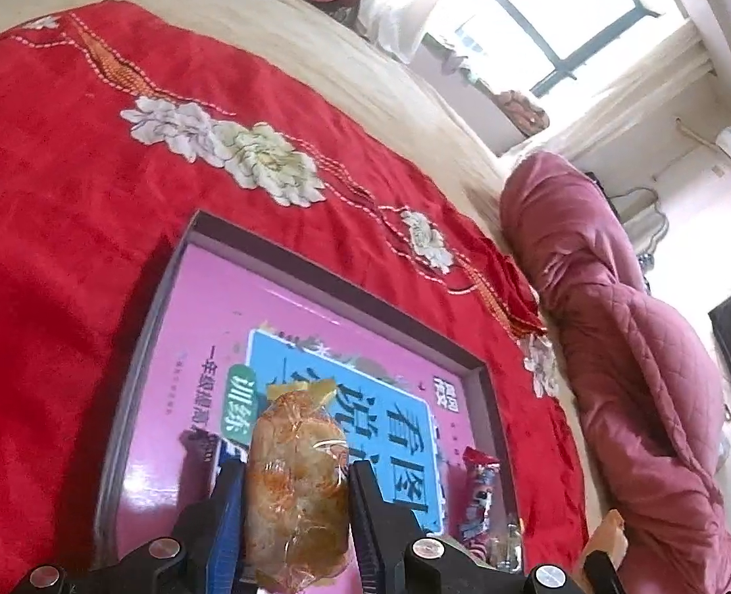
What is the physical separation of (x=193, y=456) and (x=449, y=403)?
0.809ft

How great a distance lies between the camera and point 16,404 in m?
0.125

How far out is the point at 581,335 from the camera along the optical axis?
77.0 cm

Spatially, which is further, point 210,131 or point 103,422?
point 210,131

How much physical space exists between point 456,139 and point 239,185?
102.4 cm

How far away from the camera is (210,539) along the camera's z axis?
69mm

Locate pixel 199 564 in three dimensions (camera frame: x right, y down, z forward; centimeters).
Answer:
(-3.1, 5.1, 6.1)

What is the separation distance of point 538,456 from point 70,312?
483mm

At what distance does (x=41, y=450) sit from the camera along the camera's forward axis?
123 mm

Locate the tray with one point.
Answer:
(139, 377)

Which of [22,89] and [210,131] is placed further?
[210,131]

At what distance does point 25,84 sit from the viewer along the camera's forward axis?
0.704ft

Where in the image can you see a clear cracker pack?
(298, 495)

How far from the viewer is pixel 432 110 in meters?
1.254

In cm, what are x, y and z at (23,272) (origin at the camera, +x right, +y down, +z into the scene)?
(-16.1, -2.0, 14.5)

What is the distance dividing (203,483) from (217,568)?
110 mm

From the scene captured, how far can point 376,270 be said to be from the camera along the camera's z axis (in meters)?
0.385

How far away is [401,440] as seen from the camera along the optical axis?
28.7cm

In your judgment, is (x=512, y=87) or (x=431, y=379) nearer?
(x=431, y=379)
